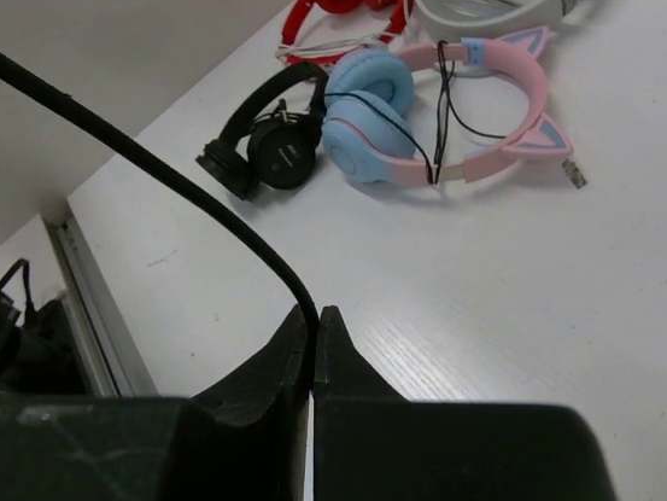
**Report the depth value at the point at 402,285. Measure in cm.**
38.8 cm.

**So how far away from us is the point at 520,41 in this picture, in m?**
0.444 m.

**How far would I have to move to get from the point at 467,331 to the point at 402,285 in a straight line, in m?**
0.067 m.

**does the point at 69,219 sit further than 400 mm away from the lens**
Yes.

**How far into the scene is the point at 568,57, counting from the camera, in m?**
0.451 m.

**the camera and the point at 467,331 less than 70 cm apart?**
Yes.

